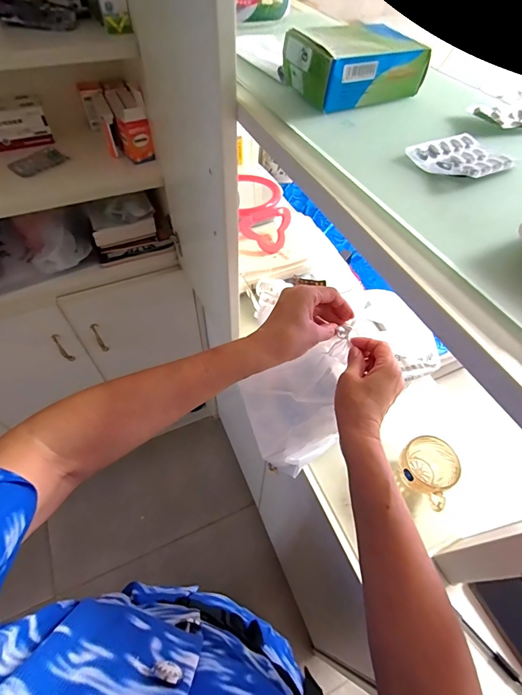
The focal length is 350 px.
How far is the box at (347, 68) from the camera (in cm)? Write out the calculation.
Edge pixels: (282, 70), (431, 56)
True size ≈ 14.6 cm
Size in the image = √((431 − 282)² + (70 − 56)²) = 150 px
Depth = focal length × true size / size in the image = 350 × 14.6 / 150 = 34.1 cm
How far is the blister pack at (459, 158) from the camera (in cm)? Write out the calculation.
Edge pixels: (404, 151), (514, 162)
True size ≈ 8.9 cm
Size in the image = √((514 − 404)² + (162 − 151)²) = 111 px
Depth = focal length × true size / size in the image = 350 × 8.9 / 111 = 28.1 cm
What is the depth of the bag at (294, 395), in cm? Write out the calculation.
Edge pixels: (241, 395), (350, 342)
True size ≈ 17.0 cm
Size in the image = √((350 − 241)² + (395 − 342)²) = 121 px
Depth = focal length × true size / size in the image = 350 × 17.0 / 121 = 49.2 cm
